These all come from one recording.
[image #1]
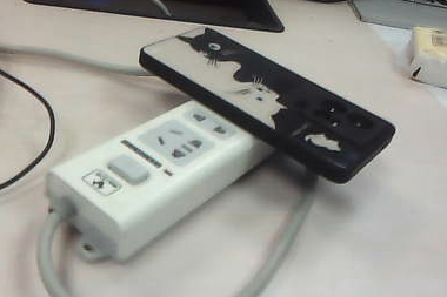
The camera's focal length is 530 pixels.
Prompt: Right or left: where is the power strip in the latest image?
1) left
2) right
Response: 1) left

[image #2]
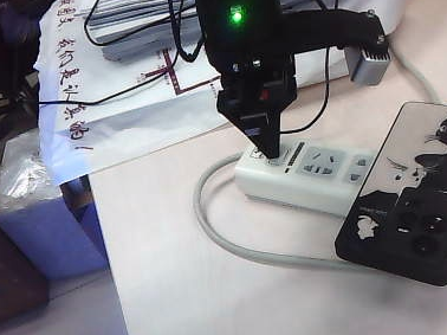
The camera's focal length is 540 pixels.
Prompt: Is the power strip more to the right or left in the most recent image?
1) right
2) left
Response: 1) right

